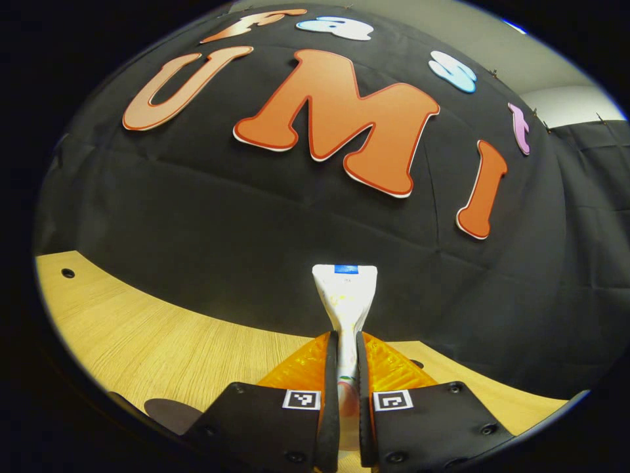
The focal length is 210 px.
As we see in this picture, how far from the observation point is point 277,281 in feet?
1.27

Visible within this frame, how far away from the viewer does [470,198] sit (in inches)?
16.28

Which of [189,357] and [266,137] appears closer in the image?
[189,357]

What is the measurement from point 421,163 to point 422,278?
307 mm

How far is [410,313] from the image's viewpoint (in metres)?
0.46

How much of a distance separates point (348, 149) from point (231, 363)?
0.48 m

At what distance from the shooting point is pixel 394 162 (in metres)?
0.38

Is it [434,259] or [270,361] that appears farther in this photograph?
[434,259]

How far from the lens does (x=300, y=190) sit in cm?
36.3

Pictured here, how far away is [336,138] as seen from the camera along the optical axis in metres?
0.35

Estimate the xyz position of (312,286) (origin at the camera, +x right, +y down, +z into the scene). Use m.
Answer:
(-0.007, 0.111, 0.401)

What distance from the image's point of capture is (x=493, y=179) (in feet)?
1.37

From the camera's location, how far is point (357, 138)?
0.35 metres

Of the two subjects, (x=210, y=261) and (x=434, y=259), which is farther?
(x=434, y=259)

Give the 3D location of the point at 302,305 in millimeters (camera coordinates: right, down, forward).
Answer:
(-29, 158, 408)

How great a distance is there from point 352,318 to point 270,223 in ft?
0.91

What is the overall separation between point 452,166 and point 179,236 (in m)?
0.61

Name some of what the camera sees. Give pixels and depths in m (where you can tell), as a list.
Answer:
- toothpaste [344, 295]: 0.134 m
- dark round coaster [172, 414]
